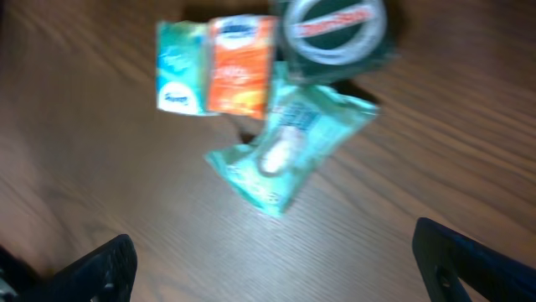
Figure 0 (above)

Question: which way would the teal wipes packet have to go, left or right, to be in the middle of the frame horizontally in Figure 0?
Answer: Right.

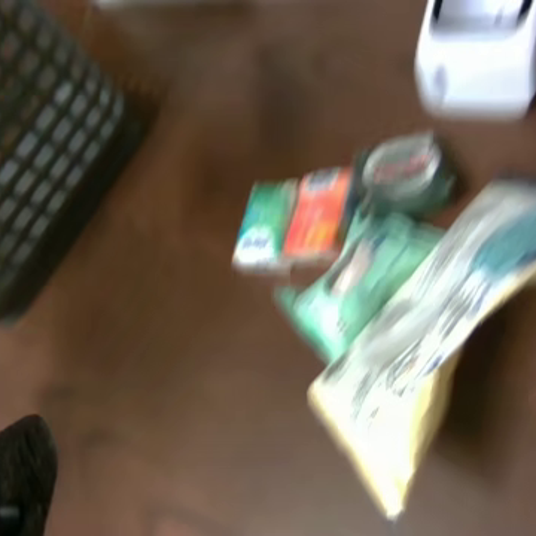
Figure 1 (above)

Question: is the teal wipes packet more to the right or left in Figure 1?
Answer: Right.

